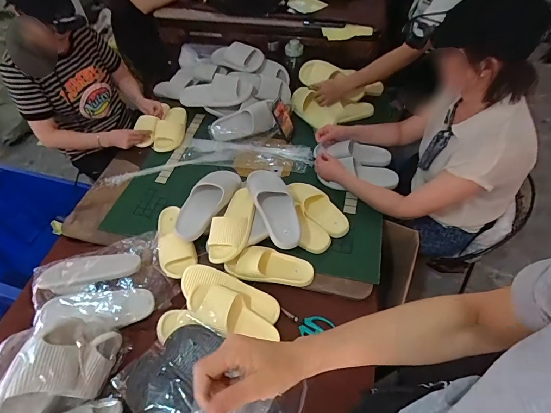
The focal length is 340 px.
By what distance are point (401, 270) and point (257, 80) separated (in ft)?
3.110

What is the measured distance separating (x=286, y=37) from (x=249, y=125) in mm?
459

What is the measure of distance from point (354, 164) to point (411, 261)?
15.63 inches

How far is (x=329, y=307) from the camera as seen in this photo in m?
0.935

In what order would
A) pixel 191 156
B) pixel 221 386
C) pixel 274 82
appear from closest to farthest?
pixel 221 386 → pixel 191 156 → pixel 274 82

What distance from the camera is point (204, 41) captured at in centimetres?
165.9

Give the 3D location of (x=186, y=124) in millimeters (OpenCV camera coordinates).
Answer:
(-369, -342, 1425)

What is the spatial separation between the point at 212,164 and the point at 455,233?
904 mm

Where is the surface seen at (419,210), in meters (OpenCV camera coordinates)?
(0.452, 0.013, 1.077)

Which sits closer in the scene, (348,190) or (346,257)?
(346,257)

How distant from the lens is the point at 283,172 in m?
1.279

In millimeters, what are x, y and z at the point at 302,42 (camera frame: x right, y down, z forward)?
(119, -714, 1489)

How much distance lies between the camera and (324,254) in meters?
1.041

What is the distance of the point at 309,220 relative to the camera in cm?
107.6

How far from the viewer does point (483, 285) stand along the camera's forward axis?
156.9 centimetres

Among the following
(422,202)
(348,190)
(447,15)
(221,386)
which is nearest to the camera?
(221,386)

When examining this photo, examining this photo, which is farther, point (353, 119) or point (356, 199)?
point (353, 119)

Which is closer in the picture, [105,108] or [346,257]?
[346,257]

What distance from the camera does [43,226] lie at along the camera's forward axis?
177.9 centimetres

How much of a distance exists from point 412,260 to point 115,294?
3.154ft

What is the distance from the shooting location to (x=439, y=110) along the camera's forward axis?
44.35 inches

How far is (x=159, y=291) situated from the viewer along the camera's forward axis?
96.8 centimetres

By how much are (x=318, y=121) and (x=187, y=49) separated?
0.744 meters
